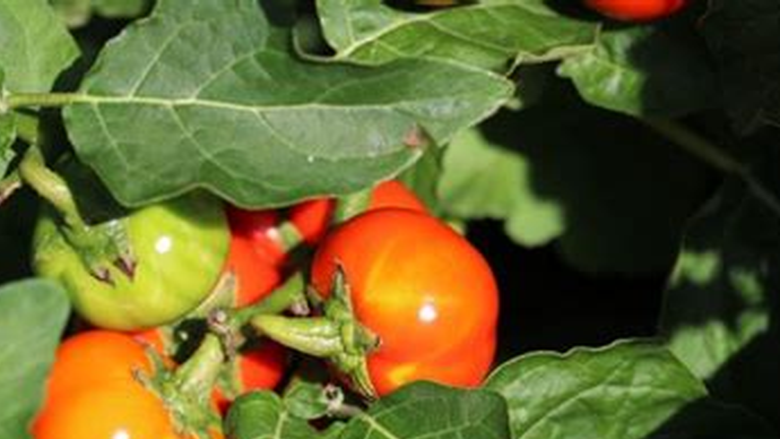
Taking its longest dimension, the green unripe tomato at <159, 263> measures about 4.4 cm.
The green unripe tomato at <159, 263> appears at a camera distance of 67.2 cm.
